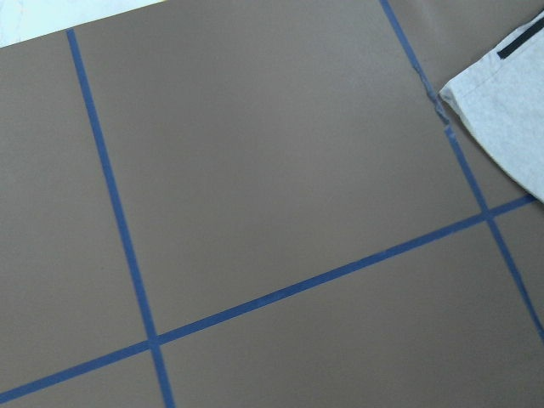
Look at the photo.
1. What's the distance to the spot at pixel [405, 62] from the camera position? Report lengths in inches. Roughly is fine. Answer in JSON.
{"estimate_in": 20}
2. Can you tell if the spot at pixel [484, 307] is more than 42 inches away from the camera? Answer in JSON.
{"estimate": false}
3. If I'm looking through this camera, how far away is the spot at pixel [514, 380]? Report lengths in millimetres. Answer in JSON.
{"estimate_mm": 422}
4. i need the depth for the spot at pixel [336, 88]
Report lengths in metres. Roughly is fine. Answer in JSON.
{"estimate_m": 0.50}
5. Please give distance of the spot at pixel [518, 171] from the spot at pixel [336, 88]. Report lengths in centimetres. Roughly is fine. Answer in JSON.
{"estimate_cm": 24}
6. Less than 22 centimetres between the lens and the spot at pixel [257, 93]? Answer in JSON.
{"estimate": false}
